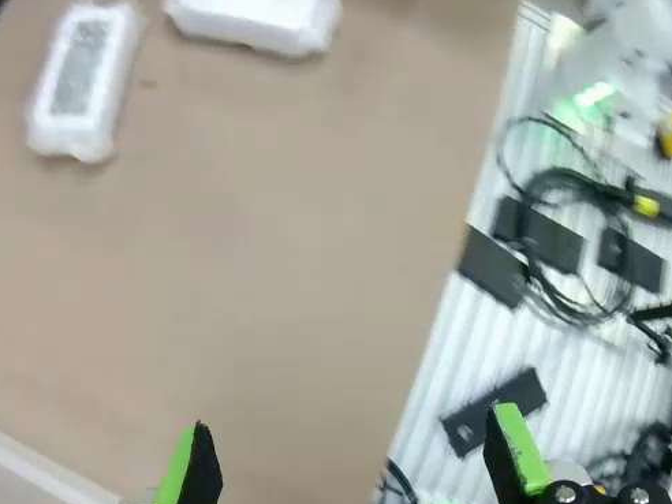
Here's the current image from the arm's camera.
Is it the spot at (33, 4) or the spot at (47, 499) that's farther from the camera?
That would be the spot at (33, 4).

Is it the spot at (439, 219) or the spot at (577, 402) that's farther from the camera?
That would be the spot at (577, 402).

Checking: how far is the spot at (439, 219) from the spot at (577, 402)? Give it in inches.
Straight line: 14.9 inches.

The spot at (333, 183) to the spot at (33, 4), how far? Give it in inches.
It's about 16.7 inches.

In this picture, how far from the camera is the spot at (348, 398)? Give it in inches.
About 17.4 inches.

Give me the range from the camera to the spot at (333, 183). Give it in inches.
The spot at (333, 183) sits about 18.9 inches away.

